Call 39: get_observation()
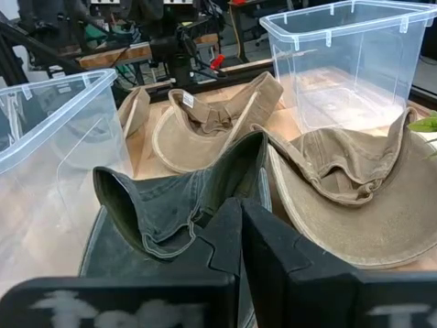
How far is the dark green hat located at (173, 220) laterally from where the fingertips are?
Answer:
left by 0.06 m
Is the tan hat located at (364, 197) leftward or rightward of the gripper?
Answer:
right
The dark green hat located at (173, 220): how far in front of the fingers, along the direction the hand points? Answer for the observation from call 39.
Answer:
0.19 m
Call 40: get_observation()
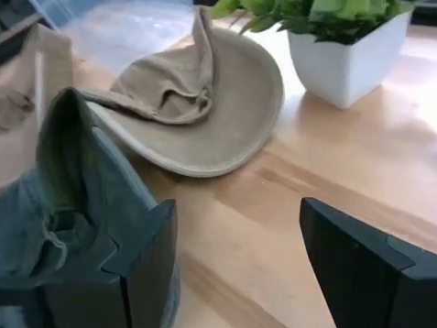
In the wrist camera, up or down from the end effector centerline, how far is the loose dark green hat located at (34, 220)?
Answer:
down by 0.08 m
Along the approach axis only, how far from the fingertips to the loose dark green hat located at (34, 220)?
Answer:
0.13 m
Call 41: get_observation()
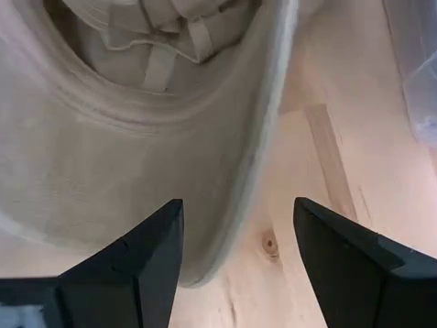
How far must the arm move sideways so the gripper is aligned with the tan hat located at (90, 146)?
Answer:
left by 0.08 m
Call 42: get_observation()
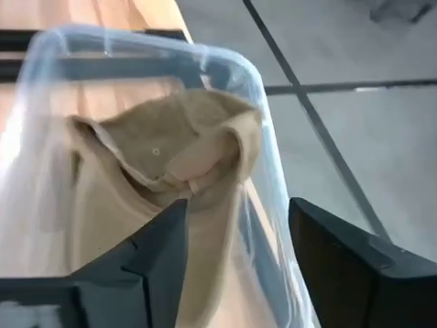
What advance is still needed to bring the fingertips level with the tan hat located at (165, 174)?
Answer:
0.16 m
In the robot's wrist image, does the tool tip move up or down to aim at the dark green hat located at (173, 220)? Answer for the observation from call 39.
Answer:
down
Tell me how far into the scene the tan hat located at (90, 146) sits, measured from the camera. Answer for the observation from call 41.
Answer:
0.17 m
